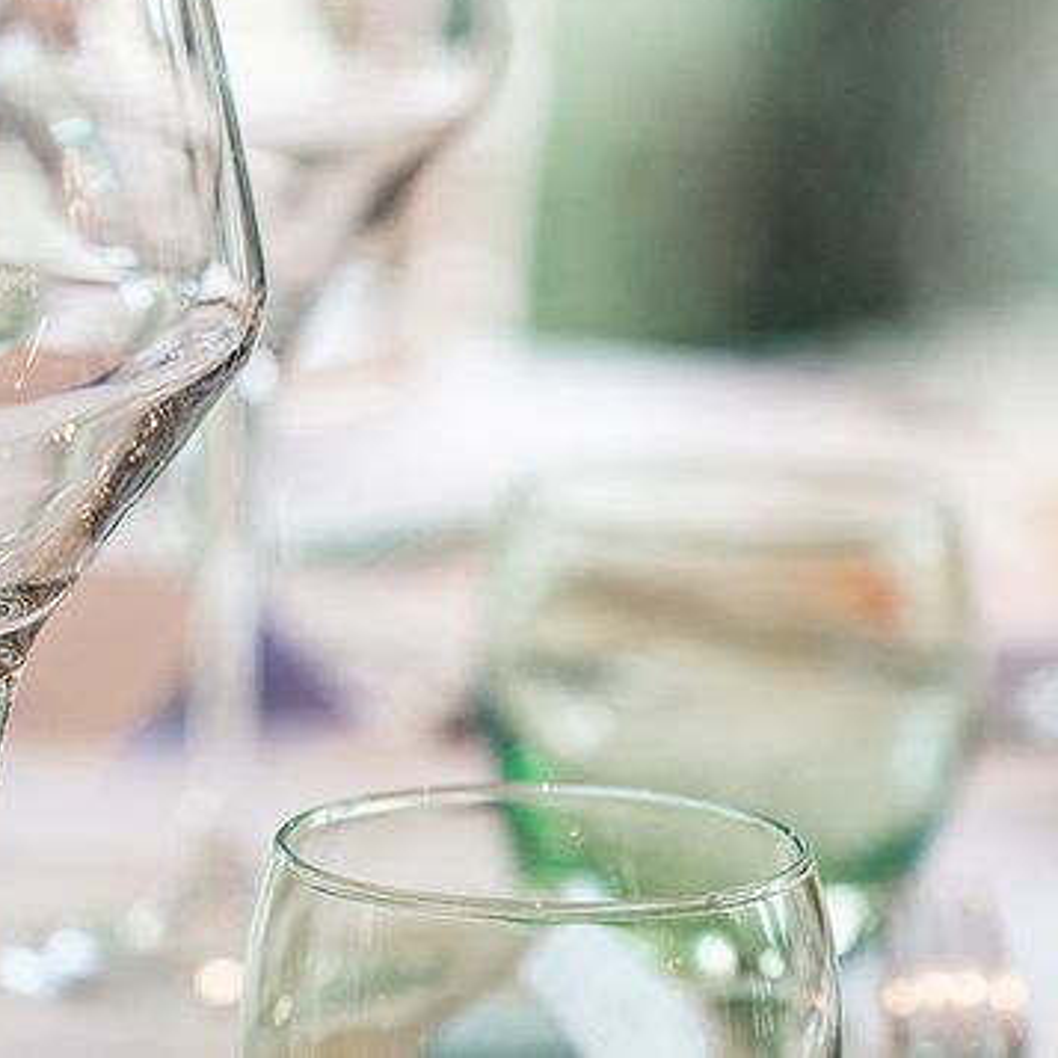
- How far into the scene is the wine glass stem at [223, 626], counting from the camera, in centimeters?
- Somewhere near 87.7 cm.
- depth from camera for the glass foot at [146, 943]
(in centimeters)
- 84.1 cm or so.
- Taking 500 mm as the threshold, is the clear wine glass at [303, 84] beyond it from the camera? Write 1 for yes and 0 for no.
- 1
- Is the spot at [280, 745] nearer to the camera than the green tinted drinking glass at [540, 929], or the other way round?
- That's the green tinted drinking glass at [540, 929].
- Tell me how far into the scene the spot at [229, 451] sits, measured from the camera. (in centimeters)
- Looks like 88.0 cm.
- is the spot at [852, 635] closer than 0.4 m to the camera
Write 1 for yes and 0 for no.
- 0
